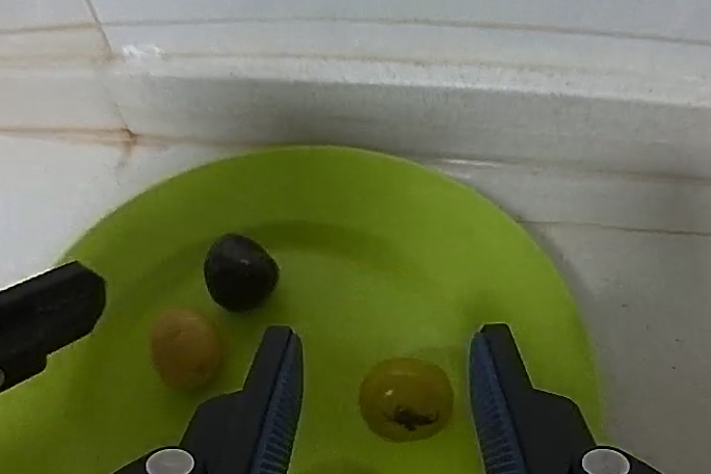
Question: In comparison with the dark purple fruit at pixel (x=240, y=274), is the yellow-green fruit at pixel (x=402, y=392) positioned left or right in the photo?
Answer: right

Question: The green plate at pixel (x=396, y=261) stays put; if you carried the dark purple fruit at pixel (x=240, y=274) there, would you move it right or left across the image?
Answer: right

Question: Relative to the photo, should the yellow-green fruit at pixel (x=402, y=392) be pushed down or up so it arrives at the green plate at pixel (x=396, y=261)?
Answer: up

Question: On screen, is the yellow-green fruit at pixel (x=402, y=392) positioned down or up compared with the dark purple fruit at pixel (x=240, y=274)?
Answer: down

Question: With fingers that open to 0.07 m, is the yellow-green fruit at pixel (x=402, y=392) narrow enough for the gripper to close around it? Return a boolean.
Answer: true

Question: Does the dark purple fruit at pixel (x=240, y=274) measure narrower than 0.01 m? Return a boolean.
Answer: false

